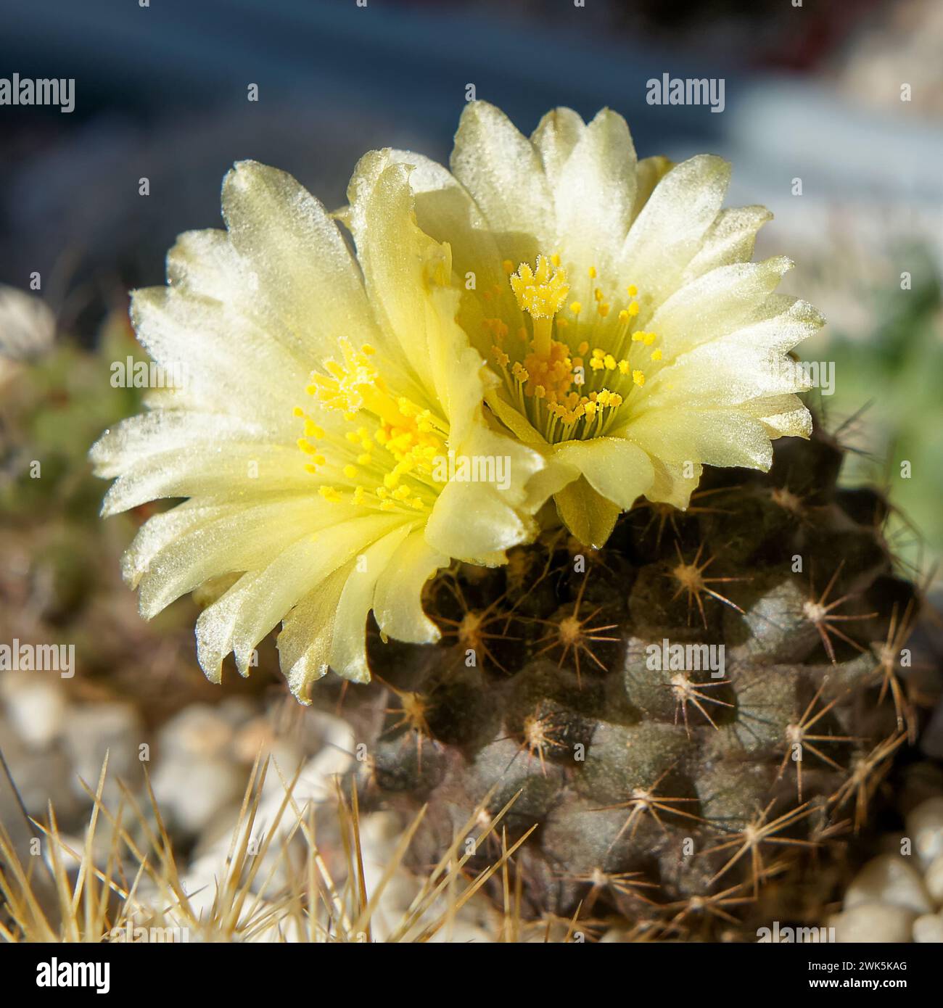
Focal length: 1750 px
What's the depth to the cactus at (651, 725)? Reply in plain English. Looks like 14.6 cm.
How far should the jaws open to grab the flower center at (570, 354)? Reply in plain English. About 1.3 cm.
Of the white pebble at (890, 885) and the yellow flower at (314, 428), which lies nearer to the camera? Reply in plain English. the yellow flower
